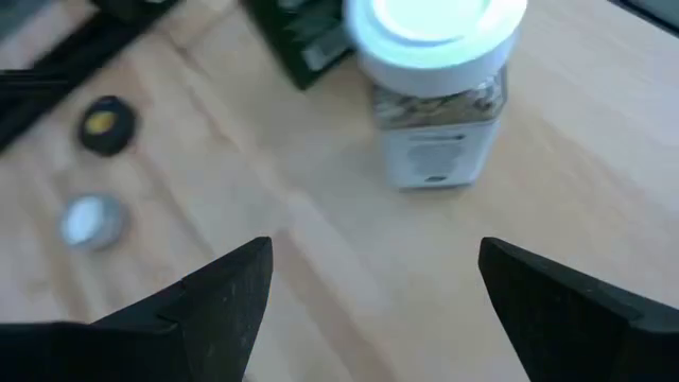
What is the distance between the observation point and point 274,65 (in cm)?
40.8

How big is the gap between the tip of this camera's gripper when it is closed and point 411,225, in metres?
0.218

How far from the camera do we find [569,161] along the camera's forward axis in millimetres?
309

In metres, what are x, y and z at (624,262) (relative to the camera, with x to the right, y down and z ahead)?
(0.227, 0.057, 0.277)

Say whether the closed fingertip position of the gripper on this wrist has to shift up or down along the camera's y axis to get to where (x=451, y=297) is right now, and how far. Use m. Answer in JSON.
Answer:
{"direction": "down", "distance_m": 0.073}

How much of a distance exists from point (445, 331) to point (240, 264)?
25.5 cm

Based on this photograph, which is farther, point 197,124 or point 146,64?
point 146,64

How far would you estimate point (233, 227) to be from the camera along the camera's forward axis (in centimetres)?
35.8

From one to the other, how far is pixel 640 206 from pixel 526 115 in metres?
0.121

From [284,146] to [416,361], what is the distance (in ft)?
0.802

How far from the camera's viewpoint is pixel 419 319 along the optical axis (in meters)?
0.297

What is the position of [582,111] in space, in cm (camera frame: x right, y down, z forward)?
(22.2, -7.5, 31.9)

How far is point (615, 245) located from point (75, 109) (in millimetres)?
633

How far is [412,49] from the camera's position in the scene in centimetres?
8.3

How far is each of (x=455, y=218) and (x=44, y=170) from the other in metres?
0.509

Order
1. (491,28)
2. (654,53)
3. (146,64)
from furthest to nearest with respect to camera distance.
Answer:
(146,64), (654,53), (491,28)

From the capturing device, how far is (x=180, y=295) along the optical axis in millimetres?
67

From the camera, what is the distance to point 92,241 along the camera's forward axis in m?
0.365

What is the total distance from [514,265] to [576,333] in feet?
0.072

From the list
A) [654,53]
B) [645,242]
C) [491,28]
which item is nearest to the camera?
[491,28]

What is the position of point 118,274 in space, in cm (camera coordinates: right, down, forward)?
(-24.9, 8.9, 37.1)

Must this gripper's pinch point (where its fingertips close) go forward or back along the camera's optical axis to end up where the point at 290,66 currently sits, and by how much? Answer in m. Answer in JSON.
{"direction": "forward", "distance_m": 0.084}

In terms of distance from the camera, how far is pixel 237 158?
1.251ft

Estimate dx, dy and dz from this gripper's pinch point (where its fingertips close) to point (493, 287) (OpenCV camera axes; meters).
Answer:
(0.032, 0.009, -0.011)

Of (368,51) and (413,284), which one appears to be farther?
(413,284)

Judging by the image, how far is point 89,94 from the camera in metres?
0.459

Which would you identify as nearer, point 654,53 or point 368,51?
point 368,51
